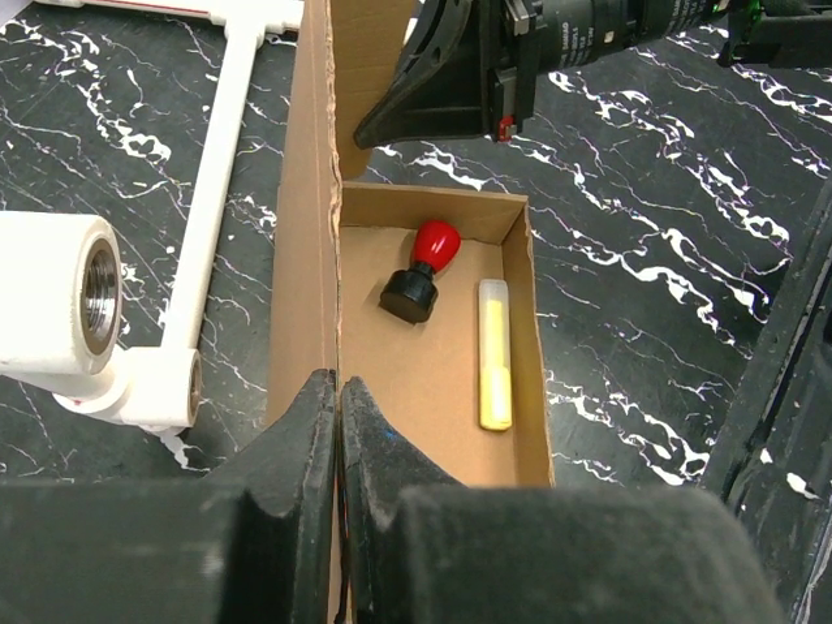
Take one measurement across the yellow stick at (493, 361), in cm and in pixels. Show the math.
True span ≈ 11.4 cm
Edges: (491, 279), (496, 430)
Span in the image = √((496 - 491)² + (430 - 279)²) = 151 px
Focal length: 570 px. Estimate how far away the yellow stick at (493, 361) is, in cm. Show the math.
Distance from the camera = focal length × true span / span in the image = 570 × 11.4 / 151 = 43.0 cm
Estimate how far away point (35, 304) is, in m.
0.118
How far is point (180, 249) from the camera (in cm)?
45.0
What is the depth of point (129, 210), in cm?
45.6
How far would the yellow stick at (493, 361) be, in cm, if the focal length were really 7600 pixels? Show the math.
Distance from the camera = focal length × true span / span in the image = 7600 × 11.4 / 151 = 573.8 cm
